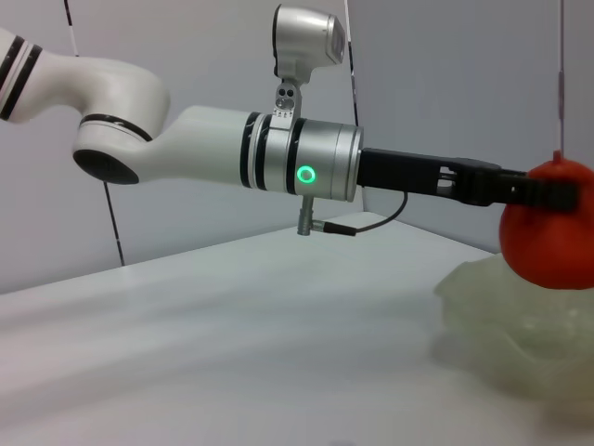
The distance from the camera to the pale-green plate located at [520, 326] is 18.9 in.
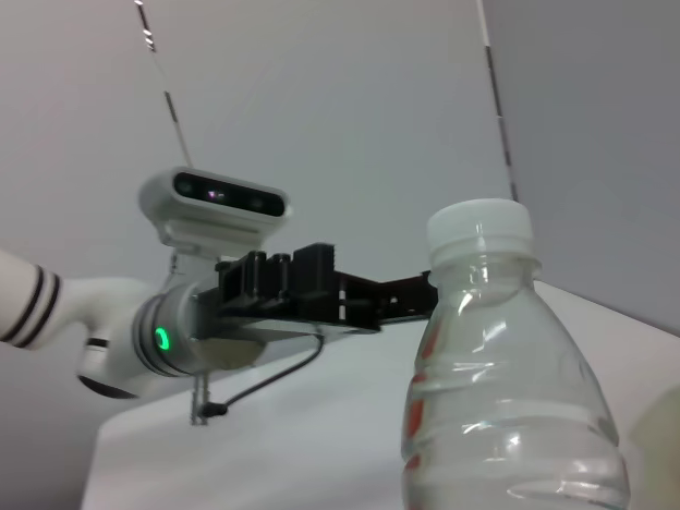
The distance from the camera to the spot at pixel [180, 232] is 16.4 in.
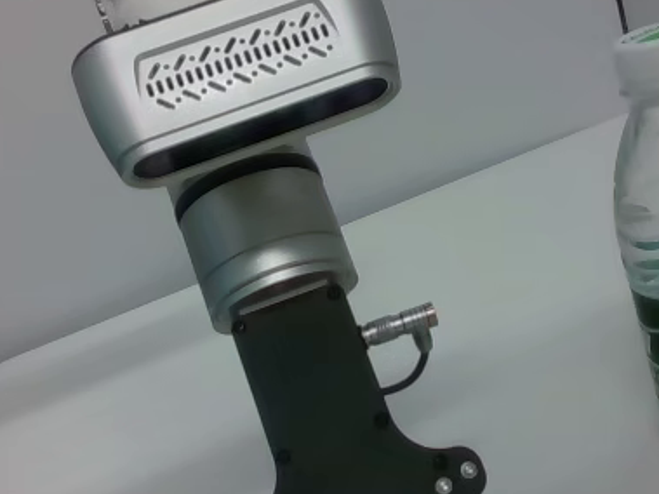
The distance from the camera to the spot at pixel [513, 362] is 22.1 in.
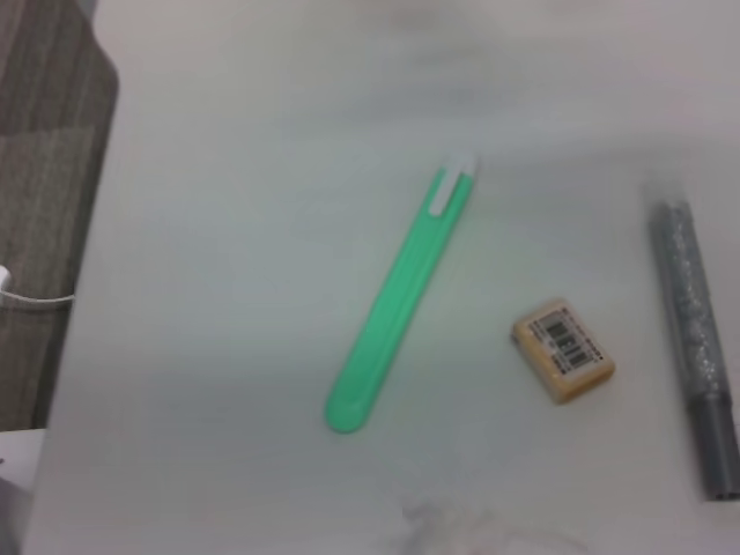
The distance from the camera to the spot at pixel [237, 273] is 11.5 in.
